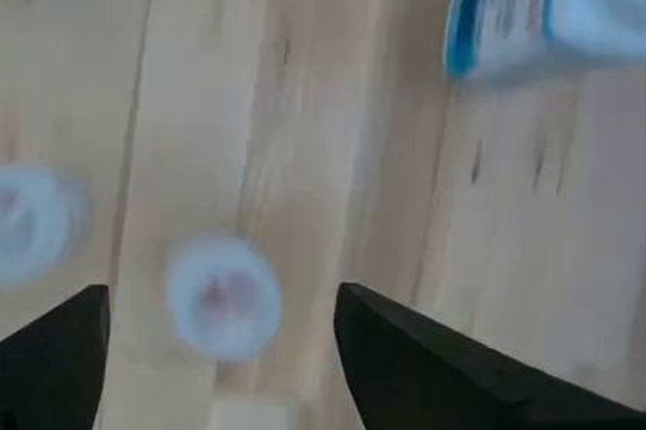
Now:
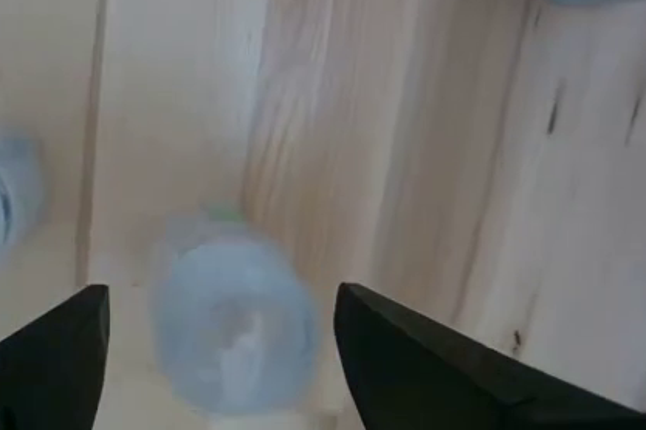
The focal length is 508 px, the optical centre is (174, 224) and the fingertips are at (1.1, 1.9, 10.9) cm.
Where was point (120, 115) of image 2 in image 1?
[147, 162]
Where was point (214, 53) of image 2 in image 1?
[217, 120]
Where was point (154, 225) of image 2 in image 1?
[170, 244]
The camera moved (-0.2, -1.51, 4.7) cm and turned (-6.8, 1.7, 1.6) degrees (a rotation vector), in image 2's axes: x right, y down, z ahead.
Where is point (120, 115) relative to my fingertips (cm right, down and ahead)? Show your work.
In image 1: (147, 162)
Lens distortion: small, but the point shifts too little to triangulate reliably
Depth ~ 13.9 cm
Right of the camera = (x - centre x) * depth / focal length = (120 - 174) * 13.9 / 508 = -1.5 cm
Down from the camera = (y - centre y) * depth / focal length = (115 - 224) * 13.9 / 508 = -3.0 cm
From the fingertips = (right, down, depth) - fingertips = (-1.5, -3.0, 13.9) - (1.1, 1.9, 10.9) = (-2.6, -4.9, 3.0) cm
Is that point where the fingertips would close? no
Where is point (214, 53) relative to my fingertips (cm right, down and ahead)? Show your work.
In image 1: (217, 120)
Lens distortion: small
Without the rotation = (217, 120) rotated by (6.8, -1.7, -1.6) degrees = (199, 55)
Parallax in x = 199 - 214 = -15 px
Pixels from centre = 199 - 174 = 25 px
Depth = (focal length * move right - pixels from centre * move ahead) / parallax = (508 * (-0.2) - 25 * 4.7) / (-15) = (-101.6 - 117.5) / (-15) = -219.1 / (-15) = 14.6 cm
Right of the camera = (x - centre x) * depth / focal length = (214 - 174) * 14.6 / 508 = 1.1 cm
Down from the camera = (y - centre y) * depth / focal length = (53 - 224) * 14.6 / 508 = -4.9 cm
From the fingertips = (right, down, depth) - fingertips = (1.1, -4.9, 14.6) - (1.1, 1.9, 10.9) = (0.0, -6.8, 3.7) cm
Is that point where the fingertips would close? no
